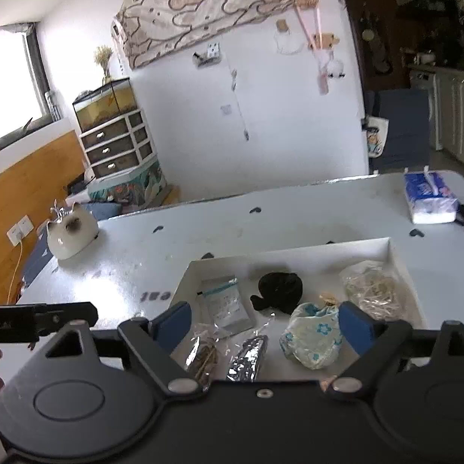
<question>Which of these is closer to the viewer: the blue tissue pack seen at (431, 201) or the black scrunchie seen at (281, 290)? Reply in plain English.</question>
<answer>Checking the blue tissue pack seen at (431, 201) against the black scrunchie seen at (281, 290), the one with less depth is the black scrunchie.</answer>
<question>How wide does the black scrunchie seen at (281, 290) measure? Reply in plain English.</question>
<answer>In reality, the black scrunchie seen at (281, 290) is 6.1 centimetres wide.</answer>
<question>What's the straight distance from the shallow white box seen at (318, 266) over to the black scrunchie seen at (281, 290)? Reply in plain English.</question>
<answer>Measured point to point, the shallow white box seen at (318, 266) and the black scrunchie seen at (281, 290) are 8.1 centimetres apart.</answer>
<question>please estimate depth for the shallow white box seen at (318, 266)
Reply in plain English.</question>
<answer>The shallow white box seen at (318, 266) lies at roughly 42.2 centimetres from the camera.</answer>
